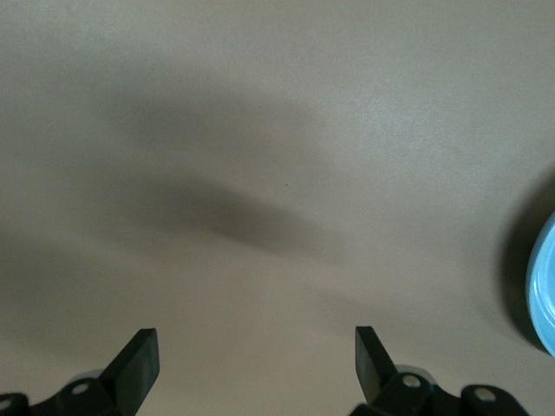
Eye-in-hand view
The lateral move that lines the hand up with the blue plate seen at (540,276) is 22 cm to the right.
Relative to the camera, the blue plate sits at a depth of 26 cm.
